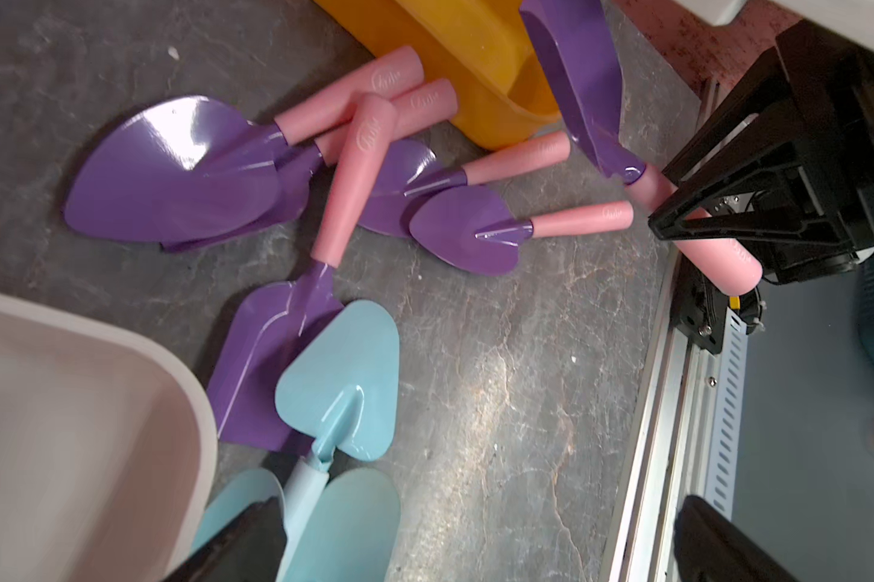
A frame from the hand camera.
<question>Are the gripper fingertips closer than 70 mm to the light blue shovels at (340, 555)? (Y/N)</question>
<answer>N</answer>
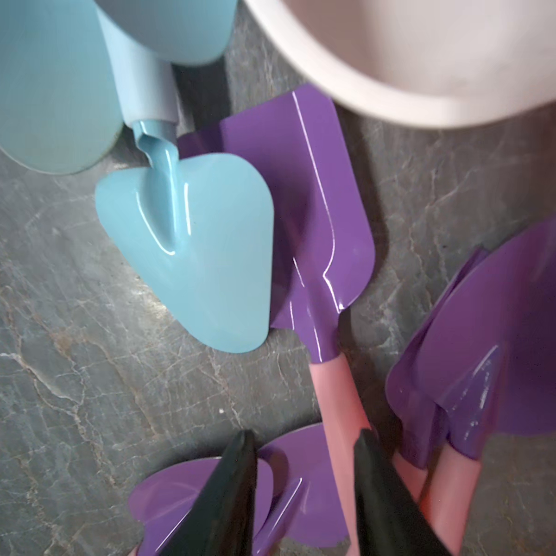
<question>Are the gripper fingertips closer than 200 mm to the purple shovel at (325, 192)? (Y/N)</question>
<answer>Y</answer>
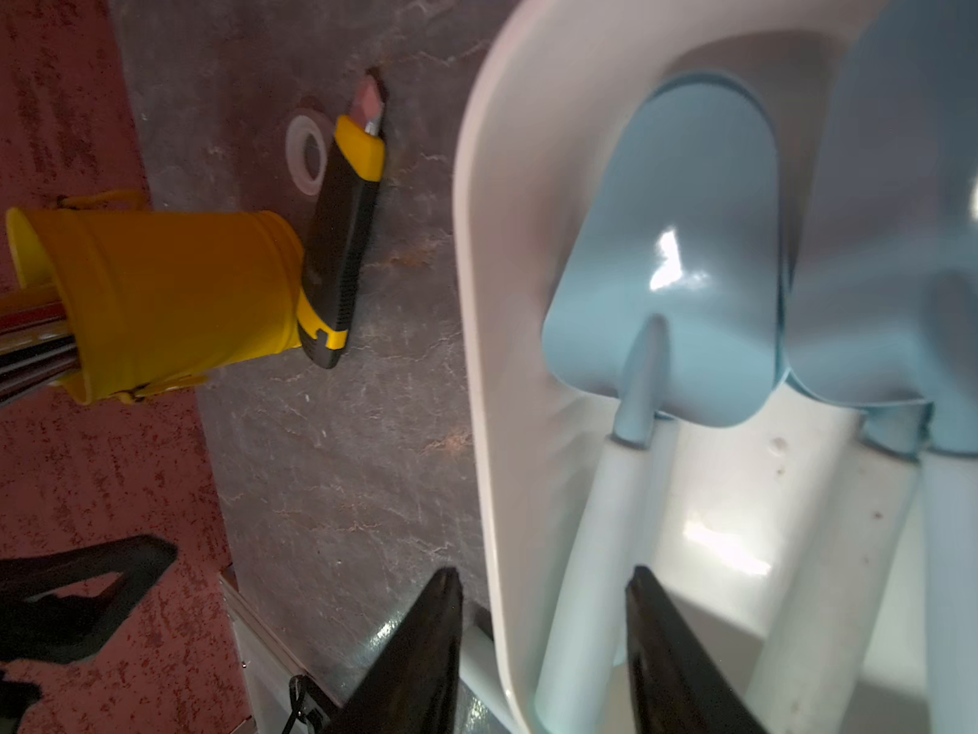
<question>Are the gripper fingertips closer than 100 mm to the yellow bucket at (167, 293)? (Y/N)</question>
<answer>N</answer>
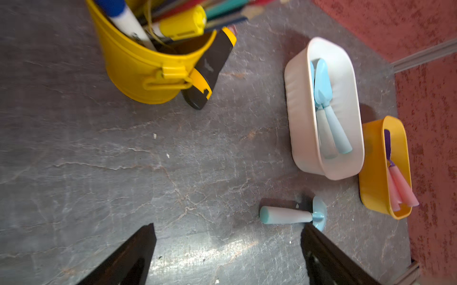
<question>Are the gripper fingertips closer than 220 mm to the white marker at (129, 24)? (Y/N)</question>
<answer>Y</answer>
